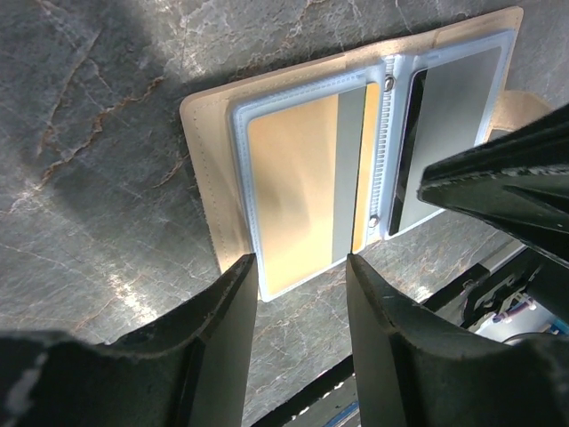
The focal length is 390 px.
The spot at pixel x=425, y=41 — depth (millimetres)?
About 149 mm

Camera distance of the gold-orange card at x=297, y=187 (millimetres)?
About 152 mm

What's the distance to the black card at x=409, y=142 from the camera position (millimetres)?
About 170 mm

